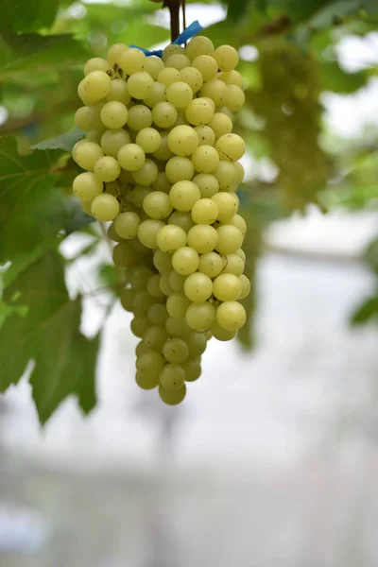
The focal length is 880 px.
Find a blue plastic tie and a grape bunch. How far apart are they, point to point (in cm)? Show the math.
Blue plastic tie: at (178, 41), depth: about 56.5 cm
Grape bunch: at (169, 197), depth: about 52.6 cm
Offset across the image: about 10.4 cm
Depth offset = 56.5 - 52.6 = 3.9 cm
Straight-line distance = sqrt(offset across the image^2 + depth offset^2) = sqrt(10.4^2 + 3.9^2) = 11.1 cm
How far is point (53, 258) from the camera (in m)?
0.728
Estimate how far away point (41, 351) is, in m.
0.692
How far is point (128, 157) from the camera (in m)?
0.517
